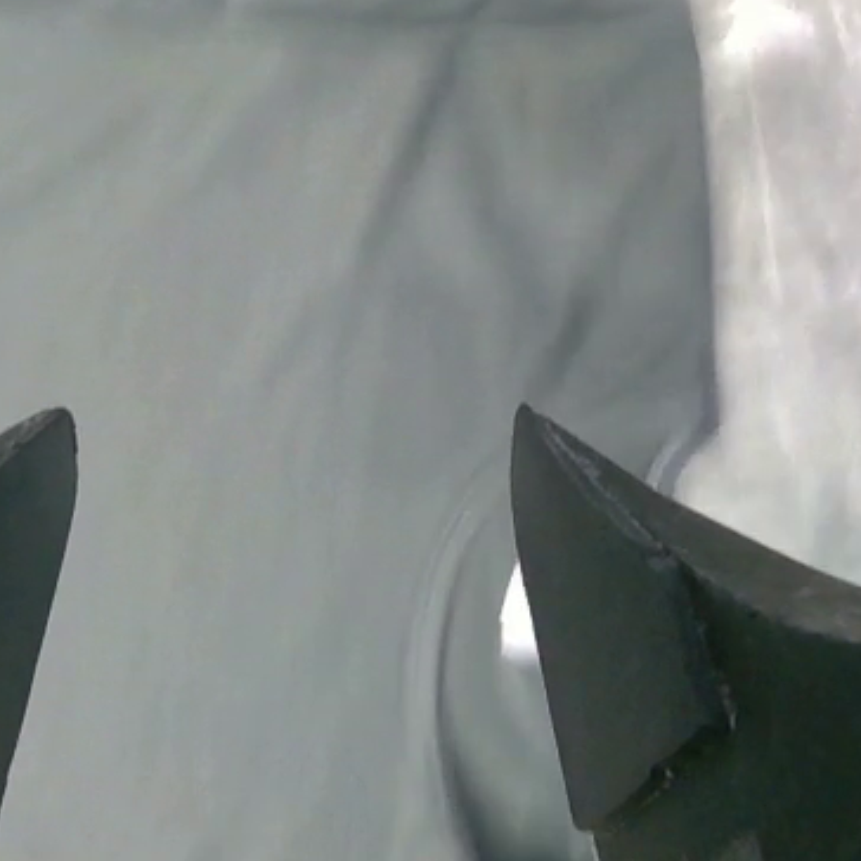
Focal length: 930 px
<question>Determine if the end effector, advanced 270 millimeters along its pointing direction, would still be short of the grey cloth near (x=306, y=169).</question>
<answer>nope</answer>
